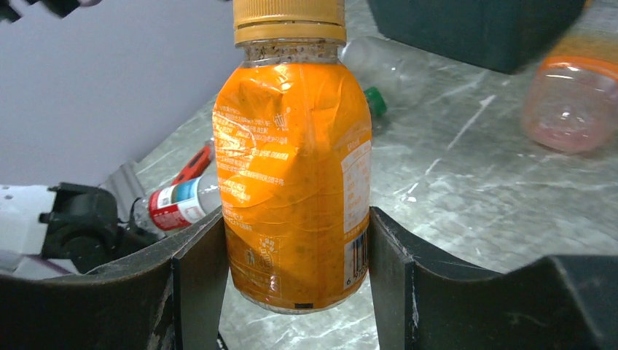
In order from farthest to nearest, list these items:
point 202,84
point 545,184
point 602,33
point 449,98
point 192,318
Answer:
point 202,84, point 449,98, point 545,184, point 602,33, point 192,318

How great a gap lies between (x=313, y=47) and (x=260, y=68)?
1.8 cm

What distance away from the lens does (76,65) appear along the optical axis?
1.754ft

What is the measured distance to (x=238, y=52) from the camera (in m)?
0.703

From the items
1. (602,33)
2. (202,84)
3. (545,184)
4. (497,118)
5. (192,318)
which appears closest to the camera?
(192,318)

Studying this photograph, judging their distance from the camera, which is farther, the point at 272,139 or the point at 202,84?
the point at 202,84

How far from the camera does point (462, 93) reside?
1.364 ft

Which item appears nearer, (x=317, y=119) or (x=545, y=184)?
(x=317, y=119)

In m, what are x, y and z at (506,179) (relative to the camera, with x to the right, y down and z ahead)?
(0.198, 0.006, 0.325)

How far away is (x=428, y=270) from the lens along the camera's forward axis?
0.070 m

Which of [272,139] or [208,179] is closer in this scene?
[272,139]

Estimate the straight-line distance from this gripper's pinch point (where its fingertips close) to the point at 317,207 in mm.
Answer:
48

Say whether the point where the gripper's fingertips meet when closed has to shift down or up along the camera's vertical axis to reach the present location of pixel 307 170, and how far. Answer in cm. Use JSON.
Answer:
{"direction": "up", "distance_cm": 2.0}

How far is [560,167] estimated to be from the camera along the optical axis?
1.016 ft

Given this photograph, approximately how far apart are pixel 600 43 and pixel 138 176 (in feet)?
2.278

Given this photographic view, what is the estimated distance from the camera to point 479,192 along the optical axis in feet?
1.076

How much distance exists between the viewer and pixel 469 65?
44.1 centimetres

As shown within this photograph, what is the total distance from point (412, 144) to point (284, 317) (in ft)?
0.834

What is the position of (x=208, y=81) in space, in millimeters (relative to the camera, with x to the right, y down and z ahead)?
(-232, -201, 687)

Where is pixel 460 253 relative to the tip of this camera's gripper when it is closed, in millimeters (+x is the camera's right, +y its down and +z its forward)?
(145, 57, 151)

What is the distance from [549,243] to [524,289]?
11.77 inches

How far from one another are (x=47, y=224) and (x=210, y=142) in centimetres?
23.9

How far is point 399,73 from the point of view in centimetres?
39.9

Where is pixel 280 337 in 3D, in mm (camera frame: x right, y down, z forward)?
(-35, 167, 322)

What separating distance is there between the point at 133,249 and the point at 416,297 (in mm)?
433

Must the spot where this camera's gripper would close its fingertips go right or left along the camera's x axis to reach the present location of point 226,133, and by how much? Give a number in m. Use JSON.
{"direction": "left", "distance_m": 0.024}

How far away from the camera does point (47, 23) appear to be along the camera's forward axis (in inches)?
19.33
